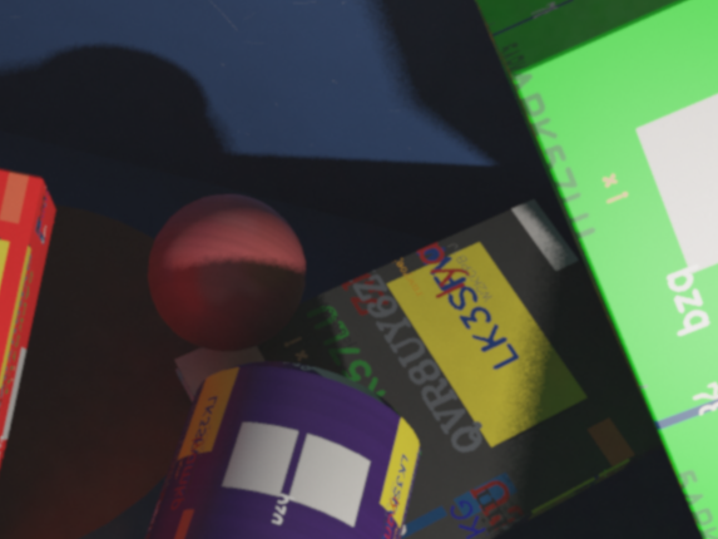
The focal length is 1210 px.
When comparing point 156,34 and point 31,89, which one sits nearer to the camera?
point 156,34

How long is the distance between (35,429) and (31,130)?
0.224 m

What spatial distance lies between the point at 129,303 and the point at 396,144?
0.157 meters

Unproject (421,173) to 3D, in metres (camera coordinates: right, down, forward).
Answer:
(0.033, -0.050, 0.633)

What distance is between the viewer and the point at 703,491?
13.87 inches

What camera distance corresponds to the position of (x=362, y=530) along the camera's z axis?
40.9 centimetres

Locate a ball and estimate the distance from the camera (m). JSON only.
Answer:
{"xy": [227, 272], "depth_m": 0.479}

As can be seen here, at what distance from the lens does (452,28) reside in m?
0.536

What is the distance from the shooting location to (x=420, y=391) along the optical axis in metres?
0.527

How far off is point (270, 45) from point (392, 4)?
0.236 ft

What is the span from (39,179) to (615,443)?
0.269m

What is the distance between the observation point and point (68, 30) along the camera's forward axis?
23.67 inches

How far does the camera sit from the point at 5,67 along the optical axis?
2.099ft

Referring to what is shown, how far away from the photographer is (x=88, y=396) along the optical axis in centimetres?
54.1

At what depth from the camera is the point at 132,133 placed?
0.665m

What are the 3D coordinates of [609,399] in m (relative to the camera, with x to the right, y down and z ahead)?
(0.110, 0.057, 0.535)
